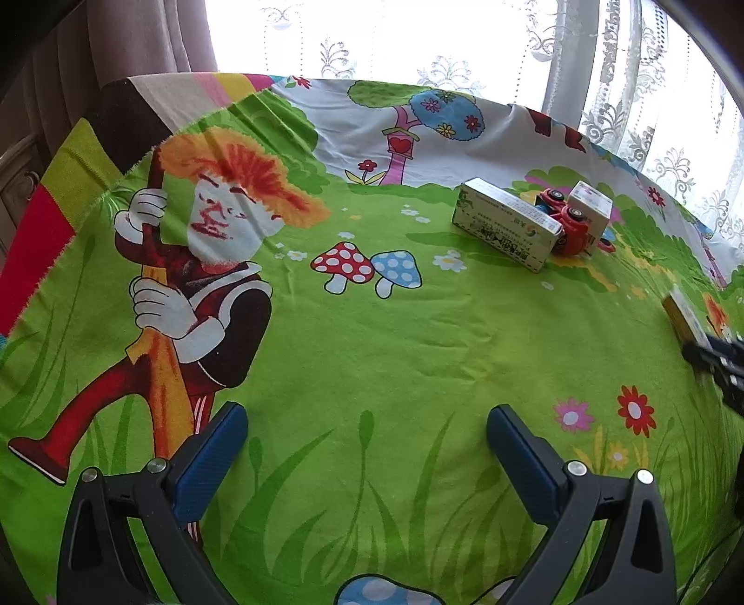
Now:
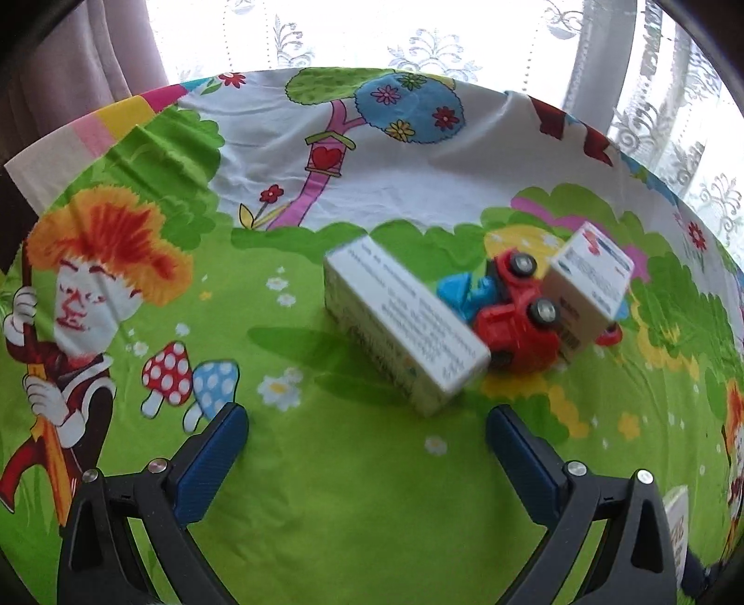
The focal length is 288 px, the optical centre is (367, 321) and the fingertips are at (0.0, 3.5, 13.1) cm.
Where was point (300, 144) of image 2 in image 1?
[378, 134]
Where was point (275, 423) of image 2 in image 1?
[456, 279]
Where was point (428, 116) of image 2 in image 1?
[462, 121]
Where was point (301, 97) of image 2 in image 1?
[364, 101]
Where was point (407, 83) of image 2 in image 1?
[443, 97]
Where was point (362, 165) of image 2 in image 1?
[424, 153]
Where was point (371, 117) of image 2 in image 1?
[424, 120]
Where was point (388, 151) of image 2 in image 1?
[439, 144]
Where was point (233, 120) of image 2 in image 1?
[315, 112]
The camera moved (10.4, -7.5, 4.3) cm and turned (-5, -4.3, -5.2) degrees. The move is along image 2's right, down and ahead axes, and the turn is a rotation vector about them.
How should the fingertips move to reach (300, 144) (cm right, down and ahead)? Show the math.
In image 1: (378, 134)
Lens distortion: too large to triangulate
Depth by eye ~ 19.5 cm
Right of the camera ~ -5.4 cm
Down from the camera ~ -14.3 cm
From the fingertips = (right, down, depth) - fingertips = (-5.4, -14.3, 19.5) - (0.0, 3.5, 13.1) = (-5.4, -17.8, 6.4) cm
Is that point where the fingertips would close? no
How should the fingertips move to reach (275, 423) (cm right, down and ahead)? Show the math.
In image 1: (456, 279)
Lens distortion: small
With the camera's turn undone = (456, 279) rotated by (5, 4.3, 5.2) degrees = (487, 261)
Disparity in x = 487 - 275 = 212 px
Pixels from centre = 487 - 367 = 120 px
Depth = (focal length * move right - pixels from centre * move ahead) / disparity = (288 * 10.4 - 120 * 4.3) / 212 = (2995.2 - 516) / 212 = 2479.2 / 212 = 11.7 cm
Right of the camera ~ -4.0 cm
Down from the camera ~ 4.5 cm
From the fingertips = (right, down, depth) - fingertips = (-4.0, 4.5, 11.7) - (0.0, 3.5, 13.1) = (-4.0, 1.0, -1.4) cm
Is that point where the fingertips would close? maybe
